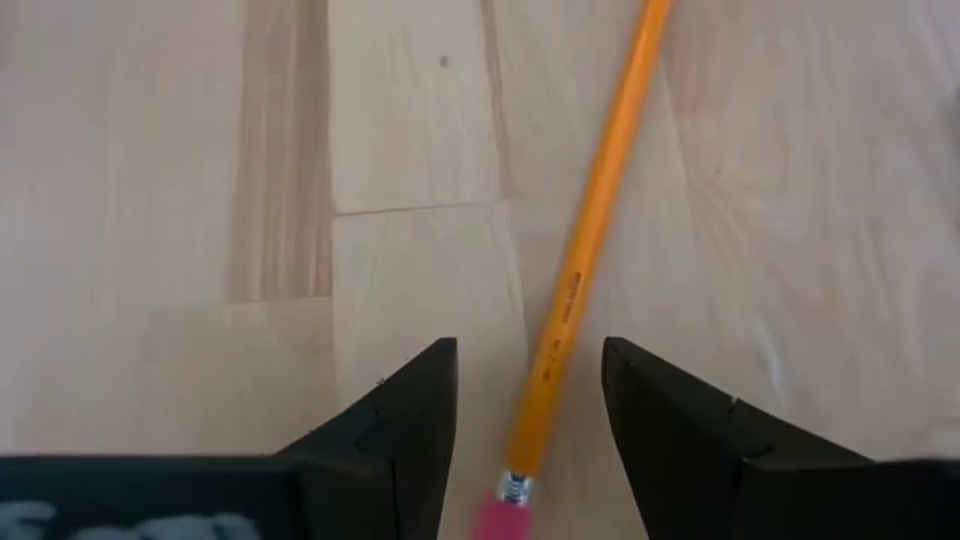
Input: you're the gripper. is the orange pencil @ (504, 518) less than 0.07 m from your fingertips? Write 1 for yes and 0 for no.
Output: 1
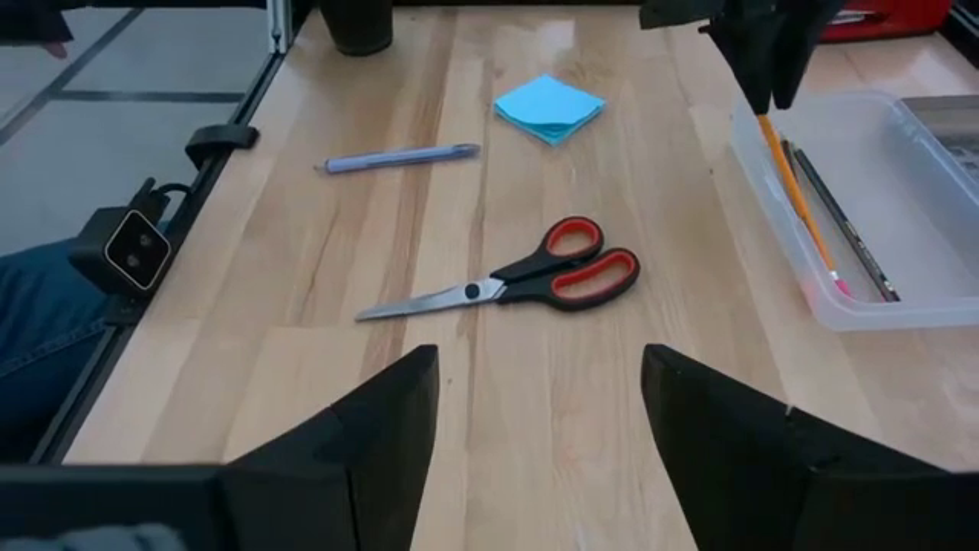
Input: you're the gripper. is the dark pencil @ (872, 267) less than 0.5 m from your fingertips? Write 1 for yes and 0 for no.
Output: 1
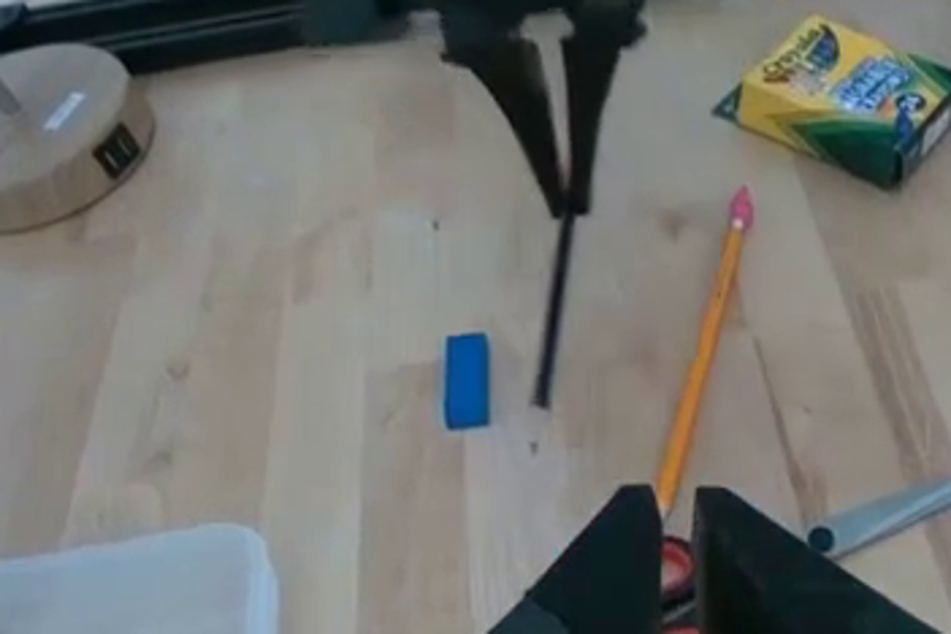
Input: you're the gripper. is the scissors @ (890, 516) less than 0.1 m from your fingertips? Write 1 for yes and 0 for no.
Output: 0
